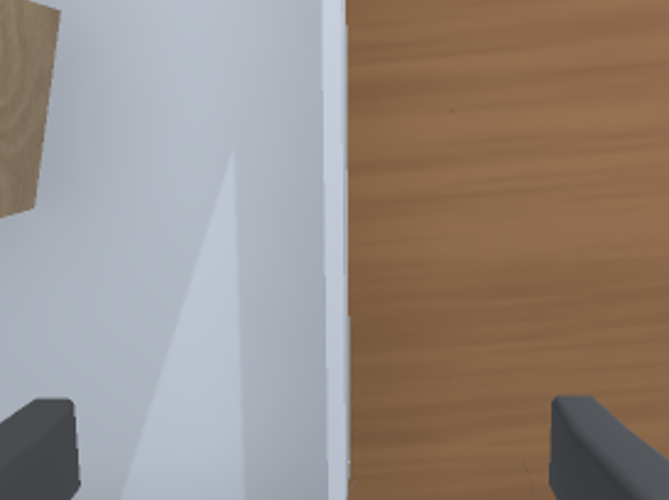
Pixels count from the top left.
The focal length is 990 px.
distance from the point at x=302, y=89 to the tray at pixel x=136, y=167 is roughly 0.051 meters
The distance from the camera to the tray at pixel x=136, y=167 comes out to 0.281 meters.
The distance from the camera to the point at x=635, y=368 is 0.286 meters.
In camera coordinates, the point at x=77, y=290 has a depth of 0.286 meters.
